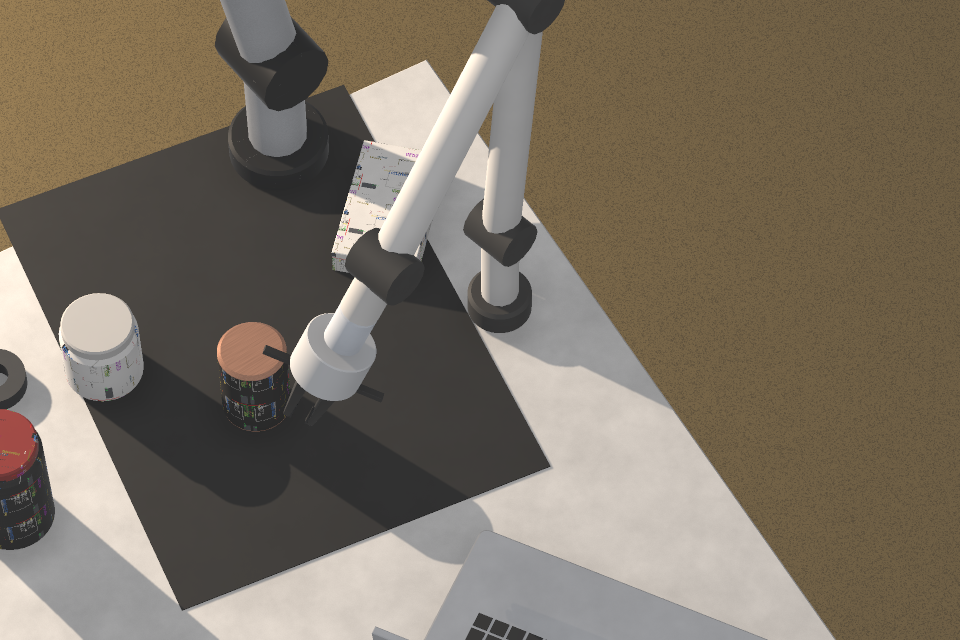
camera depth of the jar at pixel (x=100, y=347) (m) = 3.8
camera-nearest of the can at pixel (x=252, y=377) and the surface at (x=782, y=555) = can at pixel (x=252, y=377)
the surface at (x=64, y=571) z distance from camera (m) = 3.8
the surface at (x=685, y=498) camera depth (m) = 3.8
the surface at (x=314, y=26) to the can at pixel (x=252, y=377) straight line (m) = 1.4
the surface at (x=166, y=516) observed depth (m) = 3.8
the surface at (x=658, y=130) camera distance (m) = 5.0
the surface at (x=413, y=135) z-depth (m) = 4.1
